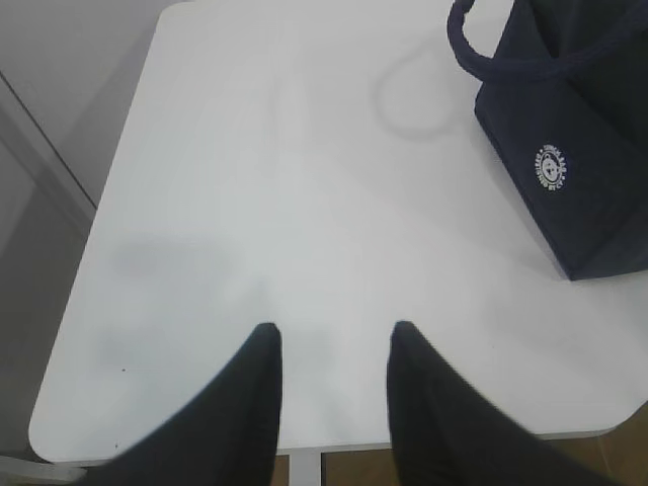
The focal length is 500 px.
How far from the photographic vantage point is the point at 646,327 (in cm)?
36.5

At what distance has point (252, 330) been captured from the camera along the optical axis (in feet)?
1.257

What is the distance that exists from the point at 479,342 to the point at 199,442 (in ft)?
1.070

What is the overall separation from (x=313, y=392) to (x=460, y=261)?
0.158 meters

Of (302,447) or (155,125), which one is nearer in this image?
(302,447)

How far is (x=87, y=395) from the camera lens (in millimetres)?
362

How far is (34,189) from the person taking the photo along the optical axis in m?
0.785

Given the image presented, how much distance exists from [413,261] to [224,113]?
0.891ft

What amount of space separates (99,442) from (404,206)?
11.78 inches

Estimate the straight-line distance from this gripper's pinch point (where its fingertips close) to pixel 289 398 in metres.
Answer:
0.247

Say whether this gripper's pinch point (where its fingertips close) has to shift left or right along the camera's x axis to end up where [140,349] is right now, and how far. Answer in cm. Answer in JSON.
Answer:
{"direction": "left", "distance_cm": 14.2}

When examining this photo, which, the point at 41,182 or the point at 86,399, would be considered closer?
the point at 86,399

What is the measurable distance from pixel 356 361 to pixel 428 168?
0.205 m

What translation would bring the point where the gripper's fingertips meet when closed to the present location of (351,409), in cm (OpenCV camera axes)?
(1.6, 9.0, 22.3)

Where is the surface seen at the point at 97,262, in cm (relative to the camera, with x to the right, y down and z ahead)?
(-19.5, 3.1, 43.3)

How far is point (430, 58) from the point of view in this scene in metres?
0.577

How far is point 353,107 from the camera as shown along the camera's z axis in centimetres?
53.3

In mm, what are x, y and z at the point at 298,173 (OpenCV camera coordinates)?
(-25, -51, 481)

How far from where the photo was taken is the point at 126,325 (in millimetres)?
394

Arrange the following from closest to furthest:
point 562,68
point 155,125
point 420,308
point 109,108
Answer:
point 562,68 < point 420,308 < point 155,125 < point 109,108

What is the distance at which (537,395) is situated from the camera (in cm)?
33.9

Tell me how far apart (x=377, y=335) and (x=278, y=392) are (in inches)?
10.63

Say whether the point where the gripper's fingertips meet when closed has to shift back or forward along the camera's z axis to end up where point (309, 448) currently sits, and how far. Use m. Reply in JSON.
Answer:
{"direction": "forward", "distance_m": 0.210}

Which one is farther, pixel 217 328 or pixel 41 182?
pixel 41 182

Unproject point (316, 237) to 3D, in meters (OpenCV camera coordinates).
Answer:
(-0.007, 0.009, 0.433)

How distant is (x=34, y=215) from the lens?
2.581ft

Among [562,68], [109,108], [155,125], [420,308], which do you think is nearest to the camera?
[562,68]
